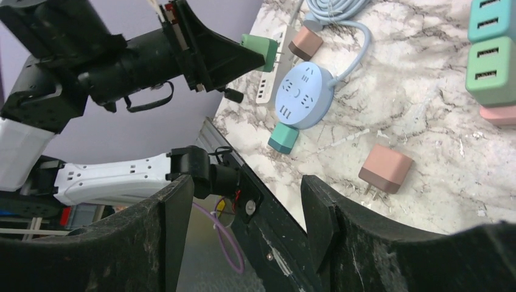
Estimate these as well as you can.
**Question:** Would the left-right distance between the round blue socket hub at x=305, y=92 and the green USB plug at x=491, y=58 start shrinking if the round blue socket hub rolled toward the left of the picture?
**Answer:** no

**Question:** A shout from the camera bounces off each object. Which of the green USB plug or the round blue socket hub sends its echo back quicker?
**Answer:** the green USB plug

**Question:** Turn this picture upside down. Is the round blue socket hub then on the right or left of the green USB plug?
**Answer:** right

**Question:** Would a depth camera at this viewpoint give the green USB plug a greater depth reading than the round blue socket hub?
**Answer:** no

